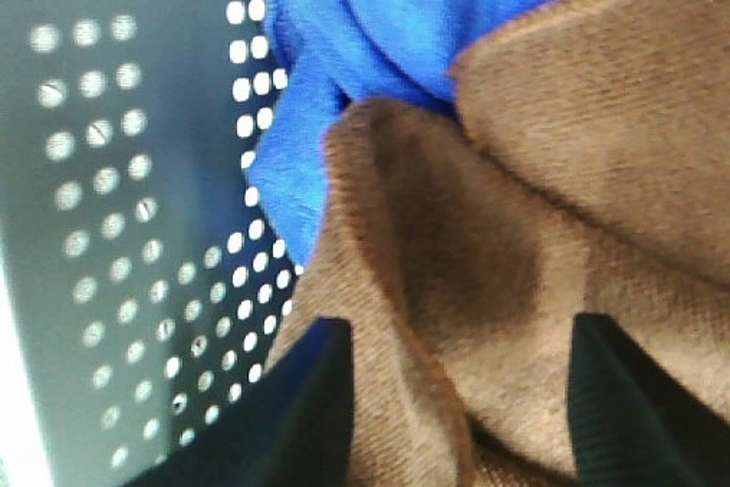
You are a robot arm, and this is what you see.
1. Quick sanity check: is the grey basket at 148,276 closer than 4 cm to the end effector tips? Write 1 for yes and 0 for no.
0
